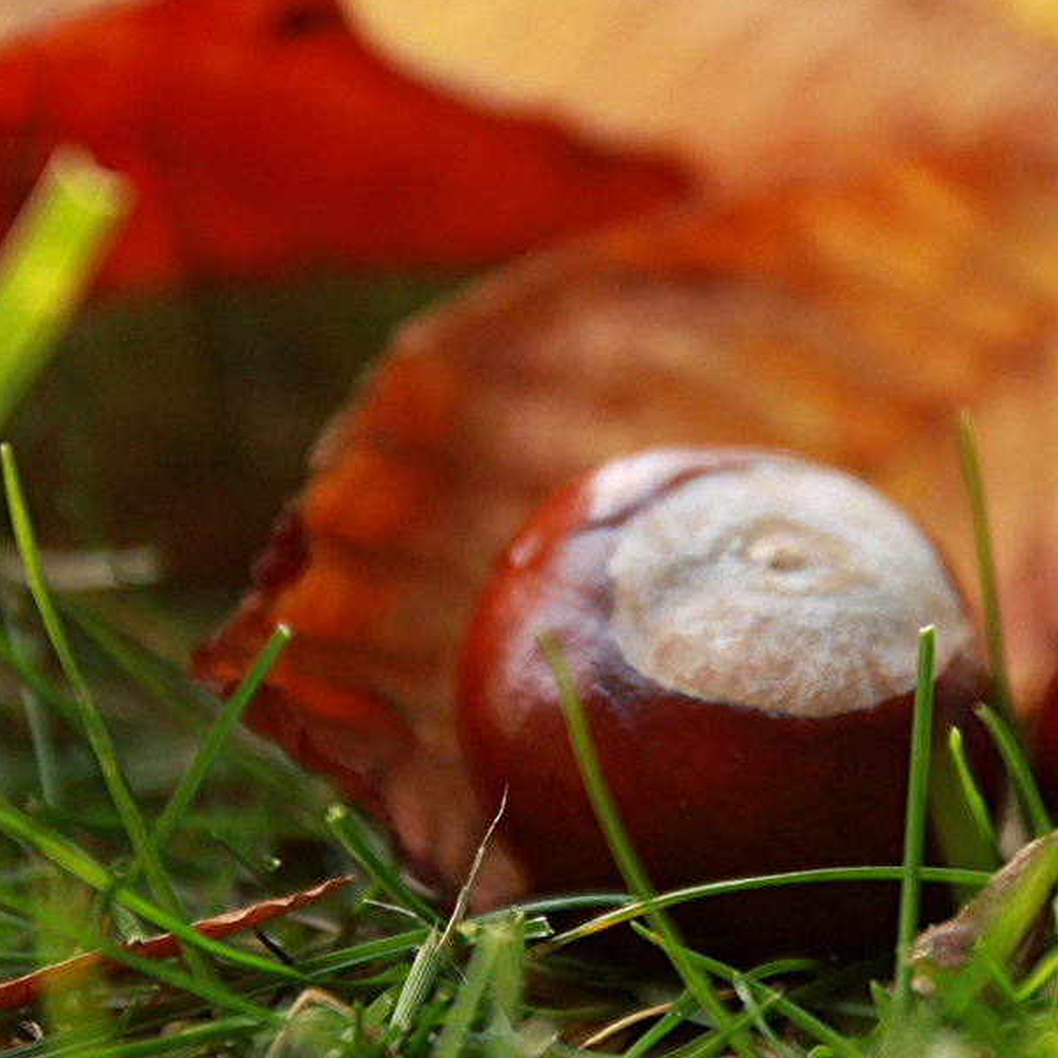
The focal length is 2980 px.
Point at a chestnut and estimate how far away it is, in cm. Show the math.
Pixel: (716, 688)
Edges: (500, 561), (995, 795)
Span in the image = sqrt((995 - 500)^2 + (795 - 561)^2) = 548 px
Actual span ≈ 3.3 cm
Depth = focal length * actual span / span in the image = 2980 * 3.3 / 548 = 17.9 cm
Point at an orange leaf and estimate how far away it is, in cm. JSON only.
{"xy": [795, 380], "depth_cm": 20.9}
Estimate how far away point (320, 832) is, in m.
0.190
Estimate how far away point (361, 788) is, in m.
0.180
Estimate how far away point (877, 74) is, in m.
0.231
